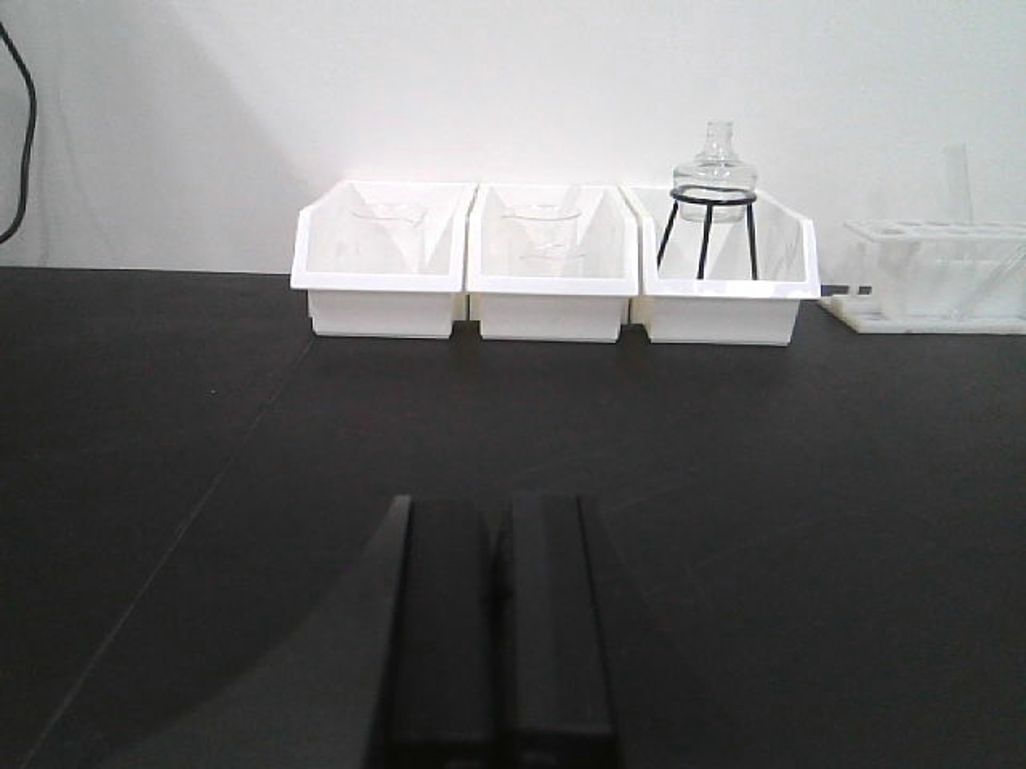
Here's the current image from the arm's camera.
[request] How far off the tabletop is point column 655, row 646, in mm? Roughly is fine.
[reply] About 198 mm
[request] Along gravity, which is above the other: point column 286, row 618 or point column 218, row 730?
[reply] Point column 218, row 730
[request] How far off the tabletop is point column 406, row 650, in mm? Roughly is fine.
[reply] About 197 mm
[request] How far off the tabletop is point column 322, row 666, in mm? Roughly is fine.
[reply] About 201 mm
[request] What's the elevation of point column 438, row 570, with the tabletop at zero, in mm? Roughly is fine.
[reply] About 197 mm
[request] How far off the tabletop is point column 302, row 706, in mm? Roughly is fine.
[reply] About 202 mm
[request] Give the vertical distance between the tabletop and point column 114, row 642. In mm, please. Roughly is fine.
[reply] About 0 mm
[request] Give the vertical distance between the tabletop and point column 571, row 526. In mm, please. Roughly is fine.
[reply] About 198 mm
